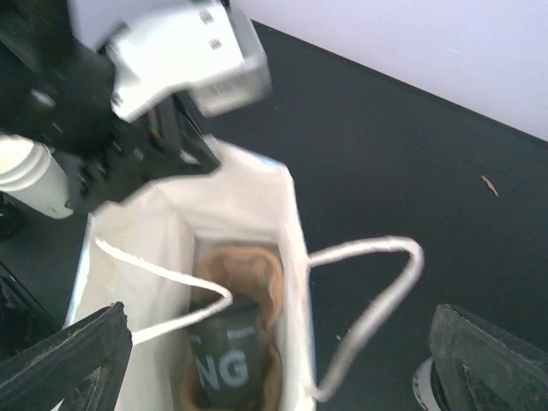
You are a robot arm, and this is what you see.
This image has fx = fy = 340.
required lateral move for the bag @ (x=158, y=235) = Left
the bag @ (x=158, y=235) forward separation from fingertips along the gripper's axis = 188 mm
